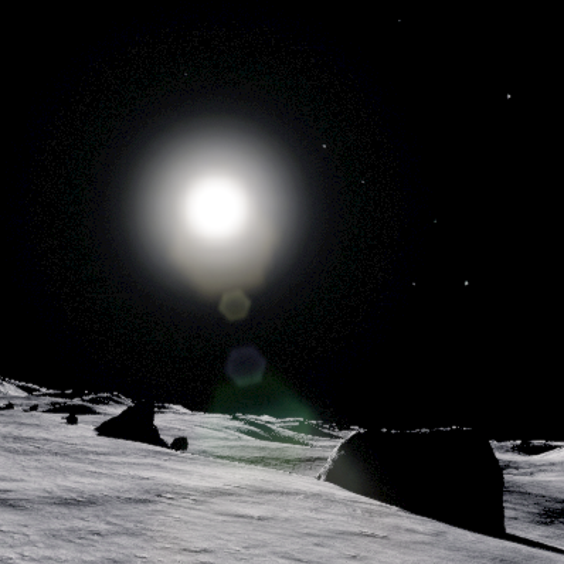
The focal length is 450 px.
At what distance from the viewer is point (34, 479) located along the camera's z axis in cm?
1696

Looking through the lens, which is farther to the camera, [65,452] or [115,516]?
[65,452]

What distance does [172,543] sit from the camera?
10173 mm

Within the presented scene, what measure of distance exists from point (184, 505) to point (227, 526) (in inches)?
129

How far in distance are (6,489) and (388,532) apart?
13.5 m

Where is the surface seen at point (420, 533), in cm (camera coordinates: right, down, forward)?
(477, 904, 1549)

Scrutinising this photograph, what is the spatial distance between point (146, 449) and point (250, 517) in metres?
24.6

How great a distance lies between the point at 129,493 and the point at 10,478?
5202mm

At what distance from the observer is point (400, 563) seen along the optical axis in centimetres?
1107

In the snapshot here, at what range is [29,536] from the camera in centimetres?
945

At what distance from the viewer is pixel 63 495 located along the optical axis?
573 inches

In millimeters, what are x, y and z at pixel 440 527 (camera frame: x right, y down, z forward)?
(6305, 10207, 17971)

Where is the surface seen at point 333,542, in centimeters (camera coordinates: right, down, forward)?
(144, 766, 1244)

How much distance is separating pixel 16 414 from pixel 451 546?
2721 inches

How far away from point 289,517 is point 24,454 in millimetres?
18407

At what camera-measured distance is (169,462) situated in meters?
28.5

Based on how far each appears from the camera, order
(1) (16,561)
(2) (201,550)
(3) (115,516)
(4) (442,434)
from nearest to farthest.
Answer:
1. (1) (16,561)
2. (2) (201,550)
3. (3) (115,516)
4. (4) (442,434)

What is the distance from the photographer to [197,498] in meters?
17.0

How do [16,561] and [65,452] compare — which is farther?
[65,452]

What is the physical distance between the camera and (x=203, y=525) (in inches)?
493

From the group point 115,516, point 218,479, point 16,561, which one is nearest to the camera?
point 16,561

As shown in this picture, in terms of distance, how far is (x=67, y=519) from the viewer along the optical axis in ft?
37.4
